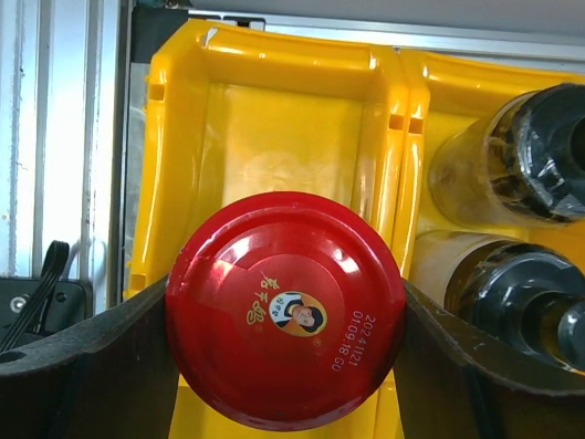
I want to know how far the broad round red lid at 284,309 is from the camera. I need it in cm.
11.2
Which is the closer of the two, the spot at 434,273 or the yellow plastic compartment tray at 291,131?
spot at 434,273
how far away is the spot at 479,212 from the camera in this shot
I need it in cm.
22.1
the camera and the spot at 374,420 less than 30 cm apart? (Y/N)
Y
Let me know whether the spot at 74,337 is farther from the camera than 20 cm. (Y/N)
N
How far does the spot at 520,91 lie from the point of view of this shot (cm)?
23.6
